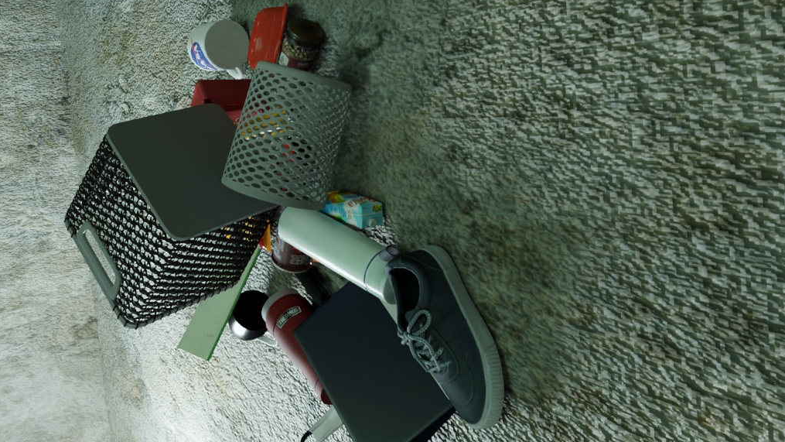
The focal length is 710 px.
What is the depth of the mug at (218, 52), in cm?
134.5
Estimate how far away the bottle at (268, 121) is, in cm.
121.5
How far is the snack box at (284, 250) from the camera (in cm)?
117.1
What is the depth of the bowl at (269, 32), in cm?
115.3
